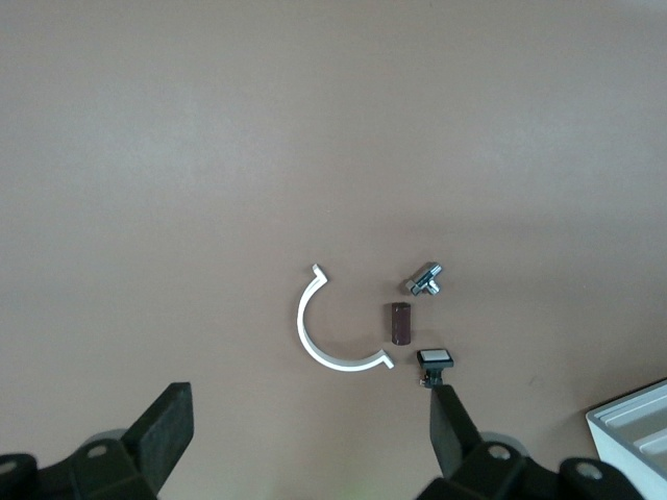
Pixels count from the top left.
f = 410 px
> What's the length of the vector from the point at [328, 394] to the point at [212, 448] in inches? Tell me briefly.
Measured point to point, the point at [328, 394] and the point at [212, 448] are 8.4 inches apart.
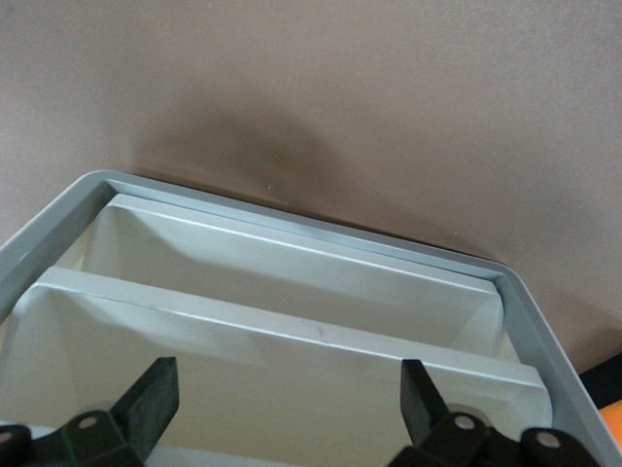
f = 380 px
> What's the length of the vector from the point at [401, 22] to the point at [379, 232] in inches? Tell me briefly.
Measured point to point, the point at [401, 22] and the point at [379, 232] are 4.9 inches apart.
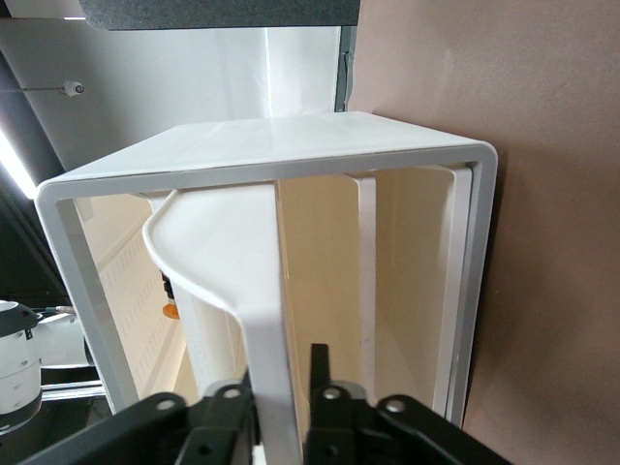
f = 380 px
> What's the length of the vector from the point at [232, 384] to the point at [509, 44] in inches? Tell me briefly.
Measured point to point, the point at [232, 384] and the point at [509, 44] are 10.2 inches apart.
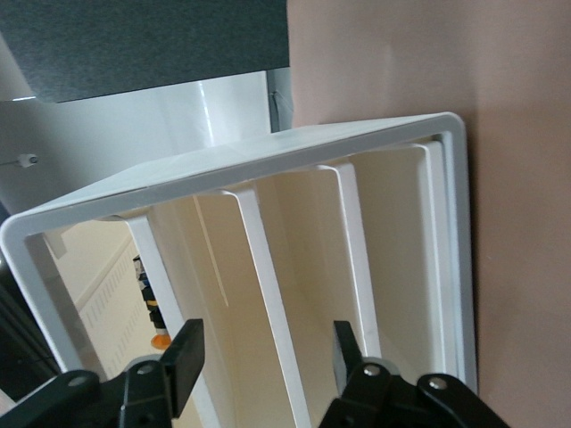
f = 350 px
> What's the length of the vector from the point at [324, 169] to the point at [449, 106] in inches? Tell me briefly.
Measured point to point, the point at [324, 169] and the point at [449, 106] are 4.2 inches apart.
